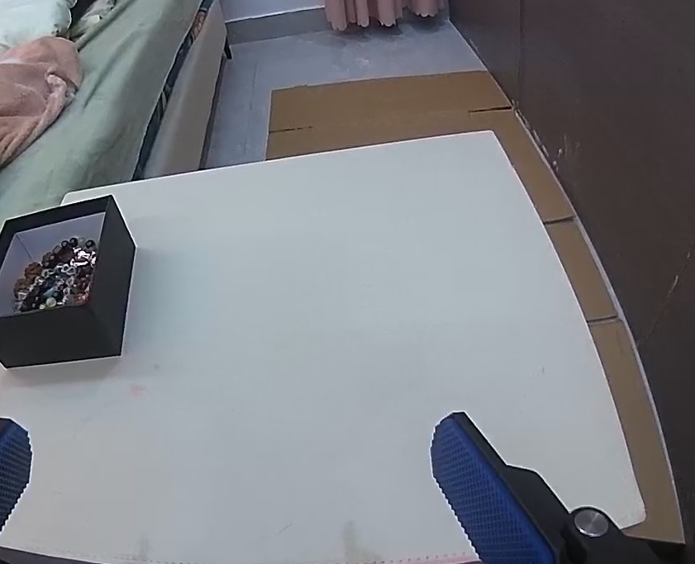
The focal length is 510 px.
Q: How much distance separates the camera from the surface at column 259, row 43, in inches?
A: 69.6 inches
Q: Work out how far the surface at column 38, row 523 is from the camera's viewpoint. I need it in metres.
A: 0.249 metres
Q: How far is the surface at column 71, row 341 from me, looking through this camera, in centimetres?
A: 31.9 centimetres
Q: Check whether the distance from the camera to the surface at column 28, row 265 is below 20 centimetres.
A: No
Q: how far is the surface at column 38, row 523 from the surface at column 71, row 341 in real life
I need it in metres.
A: 0.133 metres
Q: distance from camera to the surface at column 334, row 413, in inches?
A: 11.9 inches
